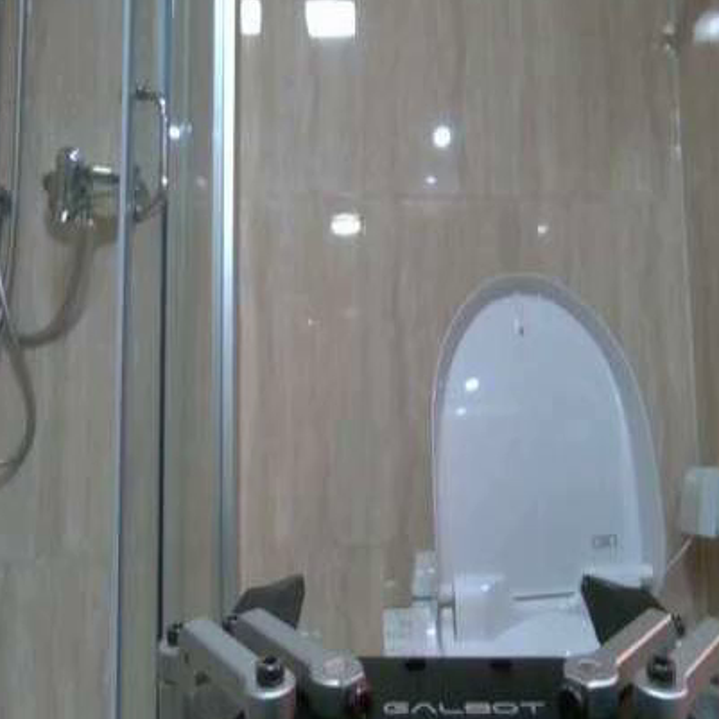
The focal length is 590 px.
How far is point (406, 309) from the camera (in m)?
1.32
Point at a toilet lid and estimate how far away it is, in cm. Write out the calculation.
Location: (545, 485)
Endpoints: (432, 438), (649, 434)
Size in the image = sqrt((649 - 432)^2 + (438 - 434)^2) = 217 px
Physical size: about 38.3 cm
Distance = focal length * physical size / size in the image = 590 * 38.3 / 217 = 104.1 cm
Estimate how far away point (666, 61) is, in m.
1.44
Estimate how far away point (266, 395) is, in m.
1.28
